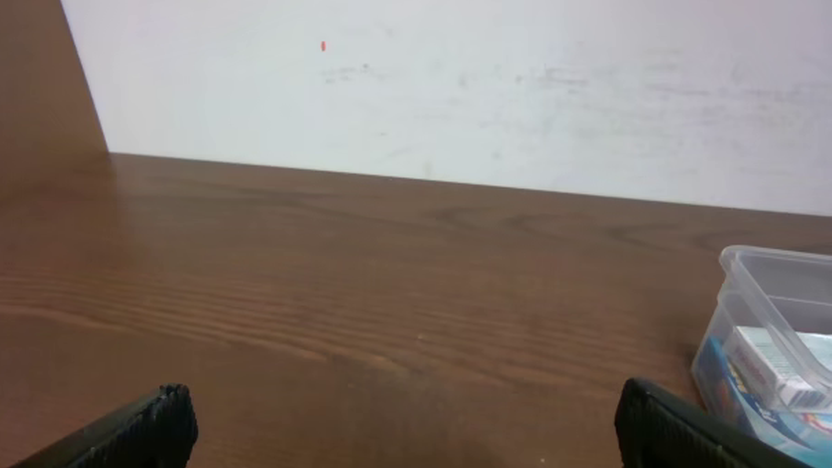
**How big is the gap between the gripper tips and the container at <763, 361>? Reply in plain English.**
28.0cm from the fingertips.

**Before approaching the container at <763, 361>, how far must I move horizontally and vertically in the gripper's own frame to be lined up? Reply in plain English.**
The gripper should go 22.0cm to the right and 10.5cm down.

